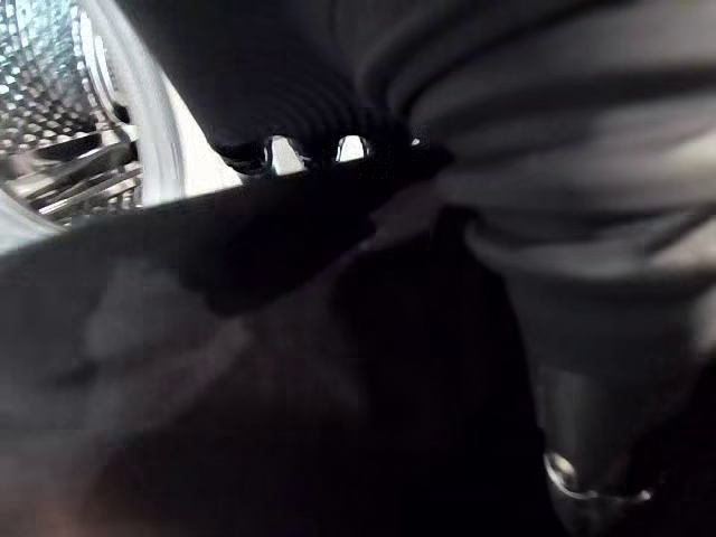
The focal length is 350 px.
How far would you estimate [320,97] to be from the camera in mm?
70

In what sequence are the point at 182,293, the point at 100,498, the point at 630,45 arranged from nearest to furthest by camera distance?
the point at 630,45 → the point at 100,498 → the point at 182,293

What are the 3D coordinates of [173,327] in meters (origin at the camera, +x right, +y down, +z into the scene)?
(-0.047, 0.009, 0.086)

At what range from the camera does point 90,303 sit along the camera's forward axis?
81 millimetres

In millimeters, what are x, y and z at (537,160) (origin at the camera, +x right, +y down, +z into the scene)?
(25, -19, 52)

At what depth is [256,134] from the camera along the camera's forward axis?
79mm

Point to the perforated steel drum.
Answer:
[50, 67]

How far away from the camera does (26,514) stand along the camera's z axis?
0.064m

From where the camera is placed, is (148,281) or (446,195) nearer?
(446,195)

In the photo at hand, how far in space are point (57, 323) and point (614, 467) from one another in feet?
0.394

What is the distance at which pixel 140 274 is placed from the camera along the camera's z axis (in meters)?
0.084

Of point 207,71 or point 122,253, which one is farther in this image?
point 122,253

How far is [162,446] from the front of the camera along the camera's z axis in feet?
0.236

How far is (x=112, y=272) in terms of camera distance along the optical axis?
0.083 m

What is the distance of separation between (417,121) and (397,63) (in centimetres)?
1.1

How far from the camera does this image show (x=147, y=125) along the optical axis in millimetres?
294

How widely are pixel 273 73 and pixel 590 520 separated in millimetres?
107
